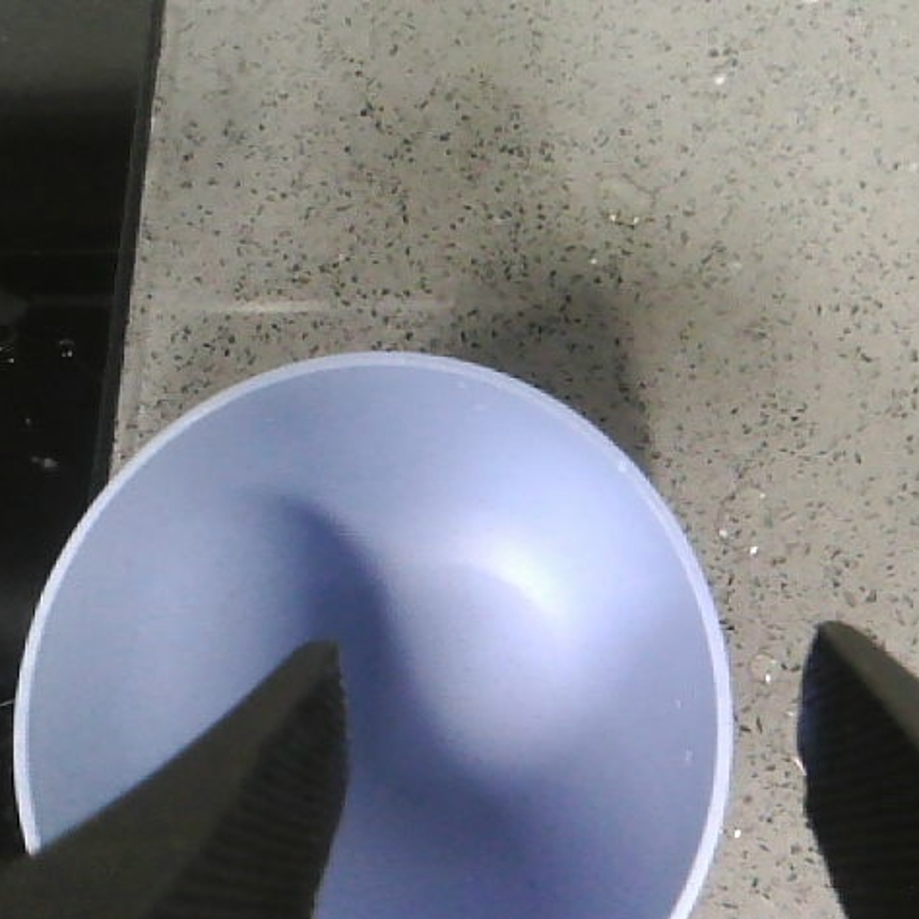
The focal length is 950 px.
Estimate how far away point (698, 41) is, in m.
0.290
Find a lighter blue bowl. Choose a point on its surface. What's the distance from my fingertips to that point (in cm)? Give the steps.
Where the fingertips would meet: pixel (585, 703), depth ~ 11.7 cm
Lighter blue bowl: pixel (419, 512), depth ~ 25.5 cm
Forward = object depth - fingertip depth = 25.5 - 11.7 = 13.8 cm
Right of the fingertips ~ -4.4 cm
Down from the fingertips ~ -1.4 cm
Straight-line distance = sqrt(forward**2 + right**2 + down**2) = sqrt(13.8**2 + (-4.4)**2 + (-1.4)**2) = 14.6 cm
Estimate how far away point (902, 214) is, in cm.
27.2
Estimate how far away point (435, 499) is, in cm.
25.4
